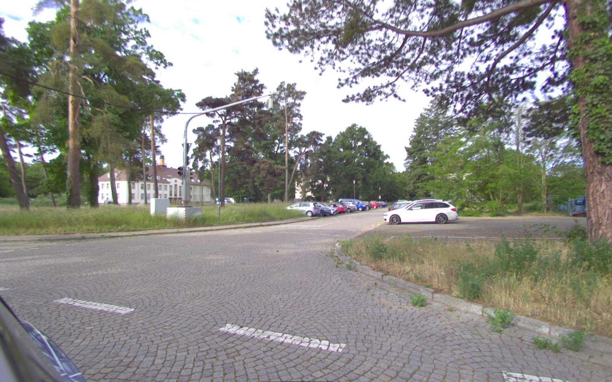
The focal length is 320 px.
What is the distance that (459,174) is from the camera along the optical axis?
2621 centimetres

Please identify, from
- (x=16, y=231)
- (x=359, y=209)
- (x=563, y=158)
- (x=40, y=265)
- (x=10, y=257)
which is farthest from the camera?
(x=359, y=209)

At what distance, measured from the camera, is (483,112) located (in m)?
13.2

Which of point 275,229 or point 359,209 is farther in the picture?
point 359,209

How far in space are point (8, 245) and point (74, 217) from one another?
3467 millimetres

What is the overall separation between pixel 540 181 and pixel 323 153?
54895mm

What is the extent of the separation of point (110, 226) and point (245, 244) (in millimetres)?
8846

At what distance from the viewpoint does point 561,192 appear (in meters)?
29.7

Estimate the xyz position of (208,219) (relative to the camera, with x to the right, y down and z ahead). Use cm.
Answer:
(-573, 179, 1957)

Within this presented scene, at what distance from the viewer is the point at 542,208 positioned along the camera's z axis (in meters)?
25.8

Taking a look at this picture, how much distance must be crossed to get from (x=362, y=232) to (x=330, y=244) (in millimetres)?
6149

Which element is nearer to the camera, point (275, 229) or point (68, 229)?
point (68, 229)

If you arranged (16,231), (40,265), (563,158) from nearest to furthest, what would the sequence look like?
(40,265) < (16,231) < (563,158)

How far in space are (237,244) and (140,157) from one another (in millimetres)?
63478

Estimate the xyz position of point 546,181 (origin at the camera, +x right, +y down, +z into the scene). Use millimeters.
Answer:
(20171, -652, 26193)

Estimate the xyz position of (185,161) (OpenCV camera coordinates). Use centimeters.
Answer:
(-694, -167, 1905)

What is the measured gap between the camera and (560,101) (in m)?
11.1

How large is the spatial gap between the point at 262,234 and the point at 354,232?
5063mm

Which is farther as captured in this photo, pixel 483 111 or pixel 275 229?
pixel 275 229

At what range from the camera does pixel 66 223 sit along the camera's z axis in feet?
50.5

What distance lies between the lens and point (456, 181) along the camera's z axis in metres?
29.1

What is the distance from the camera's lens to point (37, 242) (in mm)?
13137

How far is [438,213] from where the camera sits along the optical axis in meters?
19.9
